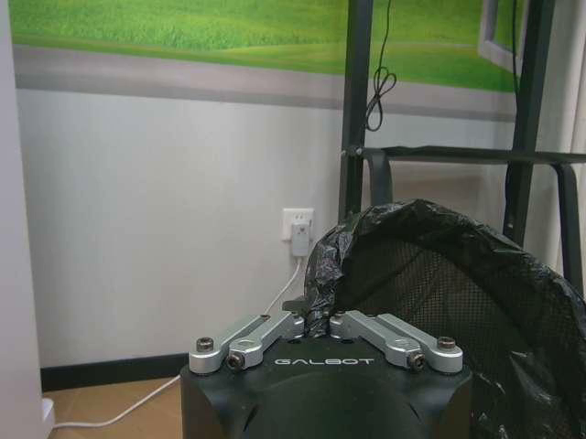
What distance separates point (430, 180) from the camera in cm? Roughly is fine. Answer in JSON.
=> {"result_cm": 104}
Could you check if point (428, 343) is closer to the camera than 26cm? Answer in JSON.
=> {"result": true}
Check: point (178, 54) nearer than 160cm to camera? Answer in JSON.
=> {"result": true}
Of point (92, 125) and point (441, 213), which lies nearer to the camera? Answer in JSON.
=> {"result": "point (441, 213)"}
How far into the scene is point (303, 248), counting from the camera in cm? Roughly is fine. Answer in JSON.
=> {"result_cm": 93}
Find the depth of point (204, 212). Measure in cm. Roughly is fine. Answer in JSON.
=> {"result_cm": 89}
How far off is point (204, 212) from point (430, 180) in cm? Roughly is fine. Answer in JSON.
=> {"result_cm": 64}
